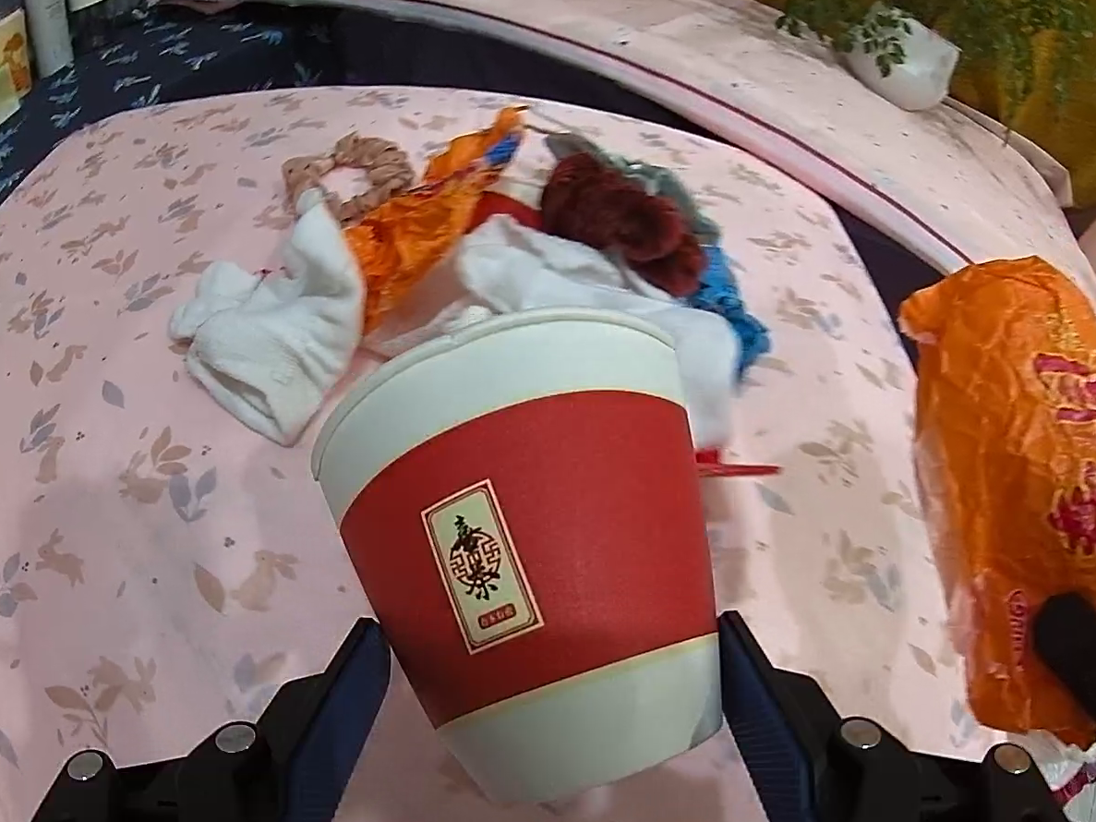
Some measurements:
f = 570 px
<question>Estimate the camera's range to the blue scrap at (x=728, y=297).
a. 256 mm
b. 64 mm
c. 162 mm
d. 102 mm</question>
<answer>a</answer>
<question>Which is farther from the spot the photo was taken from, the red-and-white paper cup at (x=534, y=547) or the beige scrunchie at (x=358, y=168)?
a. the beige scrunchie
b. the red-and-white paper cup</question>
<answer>a</answer>
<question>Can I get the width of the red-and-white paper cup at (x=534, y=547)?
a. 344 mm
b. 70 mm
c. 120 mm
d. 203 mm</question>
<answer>b</answer>
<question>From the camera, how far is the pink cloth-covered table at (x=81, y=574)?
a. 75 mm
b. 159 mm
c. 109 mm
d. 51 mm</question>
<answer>b</answer>
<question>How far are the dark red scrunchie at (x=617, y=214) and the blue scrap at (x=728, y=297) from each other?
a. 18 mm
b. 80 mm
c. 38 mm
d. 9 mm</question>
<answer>b</answer>
